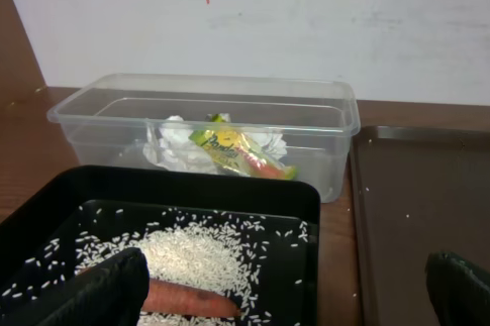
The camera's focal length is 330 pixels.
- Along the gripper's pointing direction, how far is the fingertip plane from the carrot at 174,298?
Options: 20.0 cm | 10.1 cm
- 10.1 cm
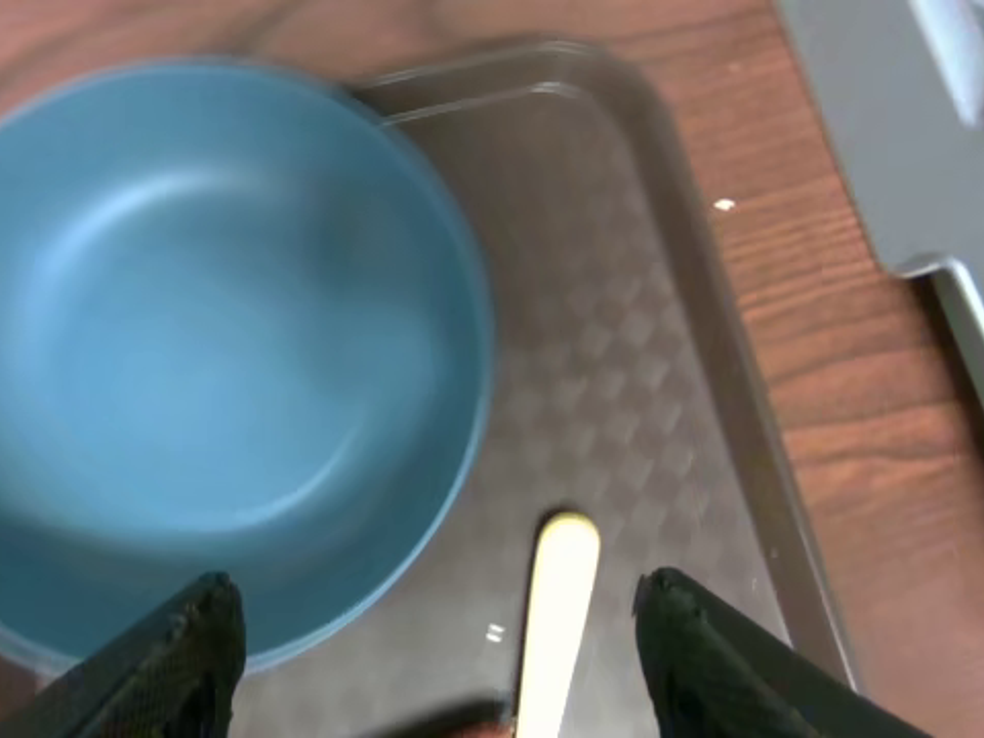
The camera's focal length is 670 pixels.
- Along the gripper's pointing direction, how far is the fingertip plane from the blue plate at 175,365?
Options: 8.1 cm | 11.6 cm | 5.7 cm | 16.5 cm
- 16.5 cm
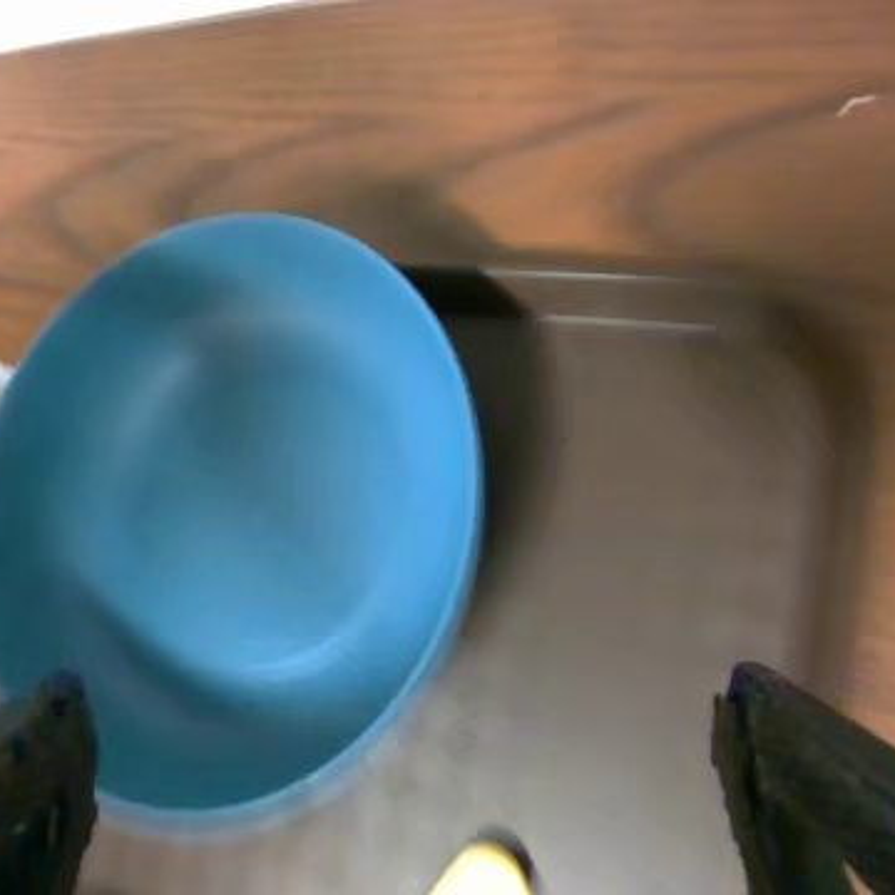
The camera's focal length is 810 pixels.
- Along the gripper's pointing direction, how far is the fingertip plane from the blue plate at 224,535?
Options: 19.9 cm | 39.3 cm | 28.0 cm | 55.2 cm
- 19.9 cm
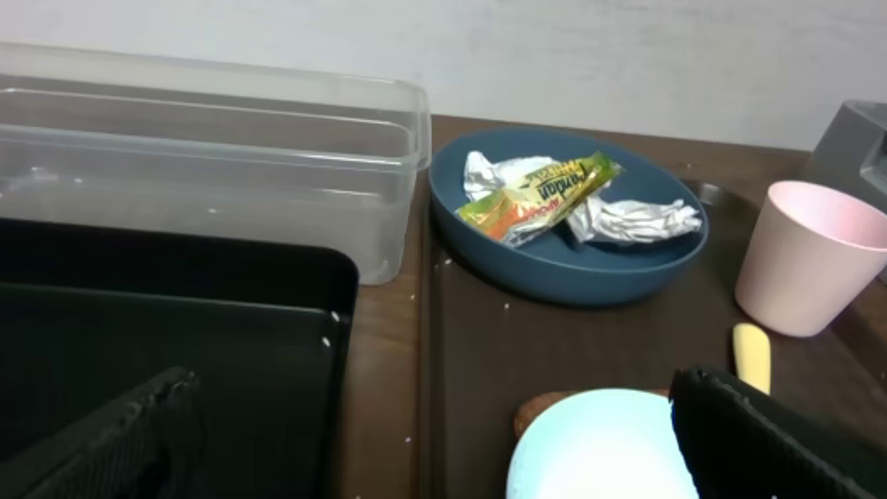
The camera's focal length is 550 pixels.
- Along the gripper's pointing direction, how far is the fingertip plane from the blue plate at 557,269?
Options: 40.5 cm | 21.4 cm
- 21.4 cm
